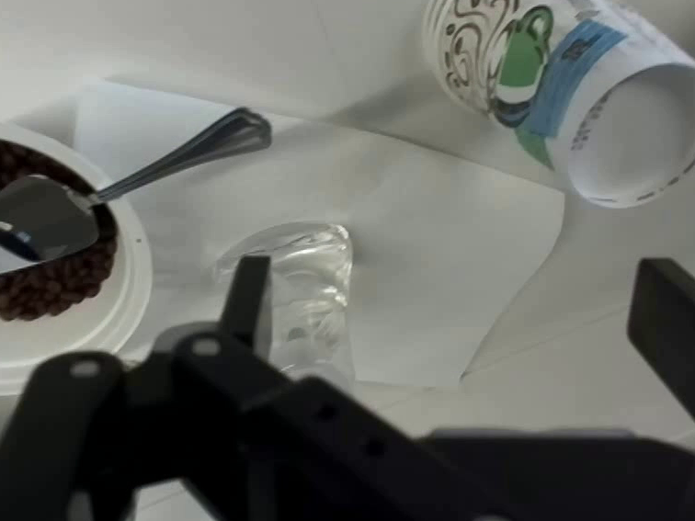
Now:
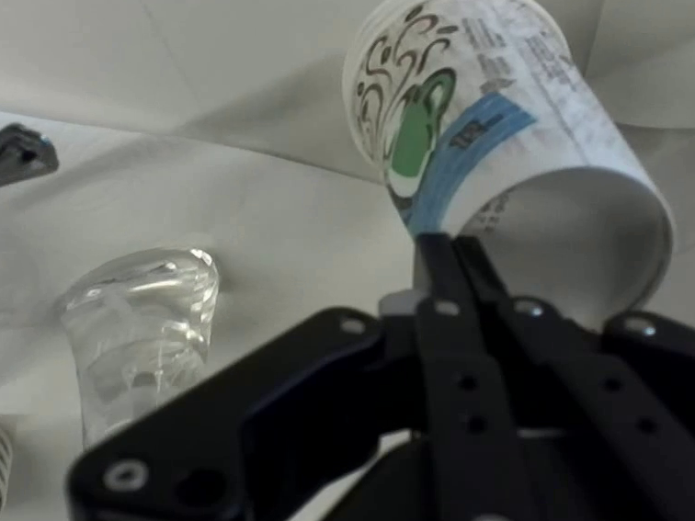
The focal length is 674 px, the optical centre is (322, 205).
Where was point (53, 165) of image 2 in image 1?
[267, 141]
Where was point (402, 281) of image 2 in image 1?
[511, 262]
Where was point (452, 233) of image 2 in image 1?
moved
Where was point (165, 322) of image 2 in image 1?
[315, 286]
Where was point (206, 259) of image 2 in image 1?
[342, 233]
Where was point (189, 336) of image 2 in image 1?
[337, 299]
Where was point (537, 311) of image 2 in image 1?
on the gripper
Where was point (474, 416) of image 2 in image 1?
on the gripper
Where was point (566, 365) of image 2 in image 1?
on the gripper
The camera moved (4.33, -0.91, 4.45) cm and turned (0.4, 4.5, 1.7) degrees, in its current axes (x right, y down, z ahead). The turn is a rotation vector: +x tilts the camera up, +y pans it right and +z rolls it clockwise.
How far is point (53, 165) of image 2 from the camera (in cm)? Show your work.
Match in image 1: (267, 141)
Lens distortion: small
With the camera's turn undone = (267, 141) rotated by (-0.4, -4.5, -1.7) degrees = (211, 148)
Shift in x = 211 - 53 = 158 px
Pixels from centre = 211 - 322 = -111 px
Depth = (focal length * move right - pixels from centre * move ahead) / shift = (674 * 4.33 - (-111) * 4.45) / 158 = (2918.42 - (-493.95)) / 158 = 3412.37 / 158 = 21.6 cm
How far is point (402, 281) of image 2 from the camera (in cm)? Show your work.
Match in image 1: (511, 262)
Lens distortion: small
With the camera's turn undone = (511, 262) rotated by (-0.4, -4.5, -1.7) degrees = (457, 261)
Shift in x = 457 - 402 = 55 px
Pixels from centre = 457 - 322 = 135 px
Depth = (focal length * move right - pixels from centre * move ahead) / shift = (674 * 4.33 - 135 * 4.45) / 55 = (2918.42 - 600.75) / 55 = 2317.67 / 55 = 42.1 cm
